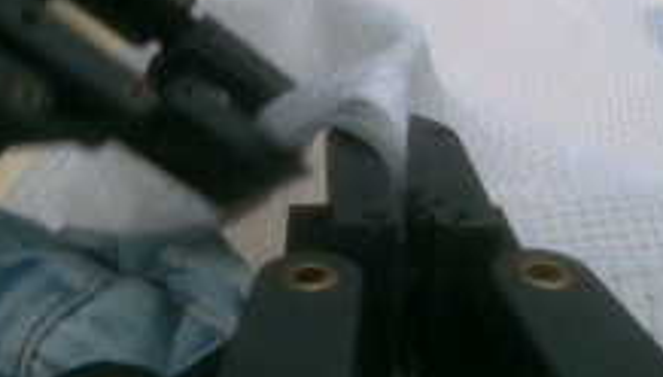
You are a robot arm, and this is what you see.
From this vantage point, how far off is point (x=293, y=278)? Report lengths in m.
0.072 metres
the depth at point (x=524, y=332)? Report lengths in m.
0.064 metres
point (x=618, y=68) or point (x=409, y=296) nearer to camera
point (x=409, y=296)
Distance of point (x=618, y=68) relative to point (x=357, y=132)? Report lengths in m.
0.291 metres
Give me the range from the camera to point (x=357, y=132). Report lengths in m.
0.105 metres
